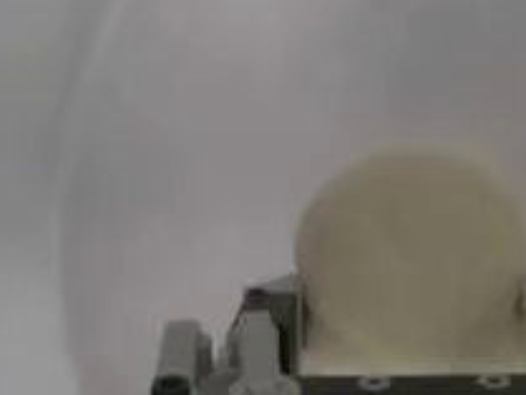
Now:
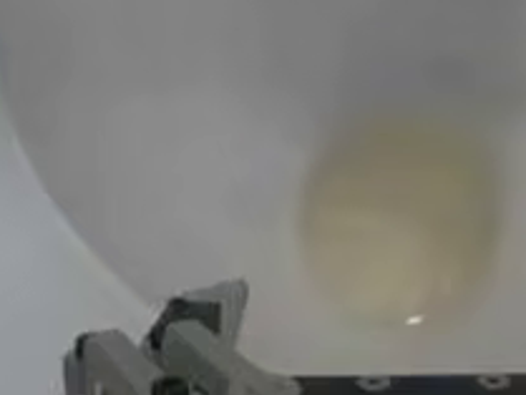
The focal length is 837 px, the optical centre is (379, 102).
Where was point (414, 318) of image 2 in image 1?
out of view
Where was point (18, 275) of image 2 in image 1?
out of view
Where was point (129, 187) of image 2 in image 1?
out of view
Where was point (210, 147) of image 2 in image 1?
out of view
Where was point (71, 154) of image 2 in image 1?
out of view
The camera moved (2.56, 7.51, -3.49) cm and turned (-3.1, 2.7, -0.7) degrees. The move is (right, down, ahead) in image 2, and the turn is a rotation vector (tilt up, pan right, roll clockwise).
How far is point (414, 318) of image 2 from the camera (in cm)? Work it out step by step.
Match in image 1: out of view, so can't triangulate
Depth by eye ≈ 33.7 cm
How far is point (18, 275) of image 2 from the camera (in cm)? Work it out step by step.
Match in image 1: out of view, so can't triangulate
Depth by eye ≈ 31.7 cm
